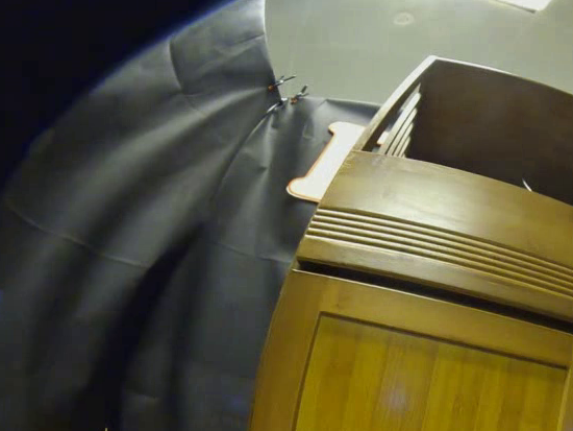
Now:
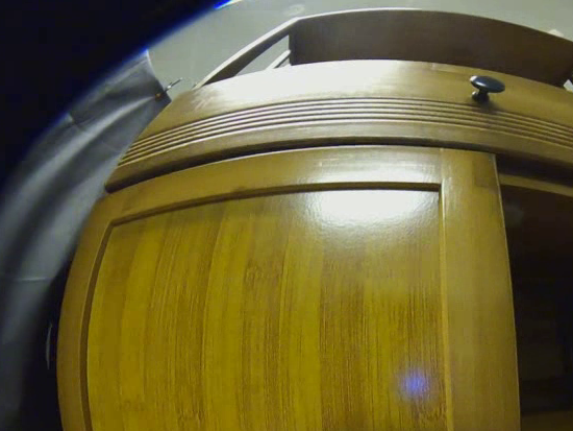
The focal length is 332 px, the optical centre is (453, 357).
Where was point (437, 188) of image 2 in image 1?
[566, 368]
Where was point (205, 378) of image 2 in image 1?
out of view
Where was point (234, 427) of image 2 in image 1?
out of view
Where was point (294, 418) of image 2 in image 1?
out of view
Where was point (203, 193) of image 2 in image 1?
[420, 328]
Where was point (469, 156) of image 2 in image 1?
out of view
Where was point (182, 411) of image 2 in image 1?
out of view
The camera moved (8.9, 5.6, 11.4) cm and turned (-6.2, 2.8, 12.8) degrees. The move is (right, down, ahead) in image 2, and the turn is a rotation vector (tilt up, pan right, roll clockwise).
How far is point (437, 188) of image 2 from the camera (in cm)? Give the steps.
Same point in image 1: (566, 368)
Lens distortion: too large to triangulate
Depth ≈ 15.0 cm
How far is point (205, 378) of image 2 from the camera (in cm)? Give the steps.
Same point in image 1: out of view, so can't triangulate
Depth ≈ 11.8 cm
